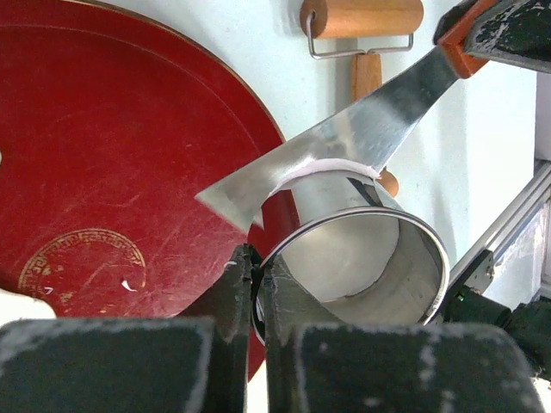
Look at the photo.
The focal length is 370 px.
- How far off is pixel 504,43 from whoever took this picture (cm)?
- I'd say 15.8 cm.
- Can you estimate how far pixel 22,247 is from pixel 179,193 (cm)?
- 9.2 cm
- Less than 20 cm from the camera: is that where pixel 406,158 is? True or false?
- False
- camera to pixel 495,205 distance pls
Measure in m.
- Somewhere near 0.548 m.
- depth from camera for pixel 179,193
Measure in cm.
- About 23.9 cm from the camera.
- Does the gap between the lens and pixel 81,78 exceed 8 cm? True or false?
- True
